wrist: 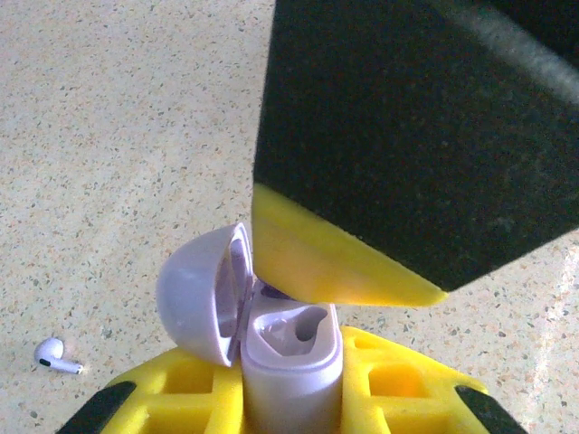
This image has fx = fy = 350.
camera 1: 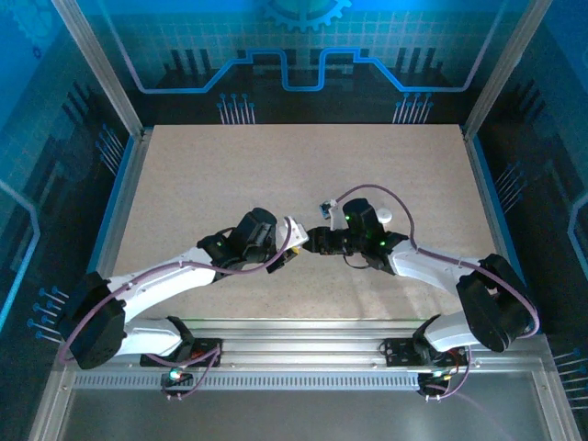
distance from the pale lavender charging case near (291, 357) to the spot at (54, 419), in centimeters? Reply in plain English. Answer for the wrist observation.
23.4 cm or so.

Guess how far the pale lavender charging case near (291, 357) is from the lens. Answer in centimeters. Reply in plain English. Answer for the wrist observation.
6.3 cm from the camera.

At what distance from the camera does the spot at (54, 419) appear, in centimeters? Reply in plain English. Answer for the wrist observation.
21.6 cm.

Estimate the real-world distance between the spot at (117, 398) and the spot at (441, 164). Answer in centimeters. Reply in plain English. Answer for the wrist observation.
It comes to 6.1 cm.

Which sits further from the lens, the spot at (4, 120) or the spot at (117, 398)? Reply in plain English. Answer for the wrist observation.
The spot at (4, 120) is deeper.

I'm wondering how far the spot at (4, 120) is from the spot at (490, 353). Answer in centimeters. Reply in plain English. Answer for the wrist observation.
I'd say 41.0 cm.

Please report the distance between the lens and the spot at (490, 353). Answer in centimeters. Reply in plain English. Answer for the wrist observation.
It's 18.8 cm away.

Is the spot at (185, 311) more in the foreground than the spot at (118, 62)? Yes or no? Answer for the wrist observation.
yes

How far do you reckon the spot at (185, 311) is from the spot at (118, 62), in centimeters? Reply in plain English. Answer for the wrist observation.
31.7 cm

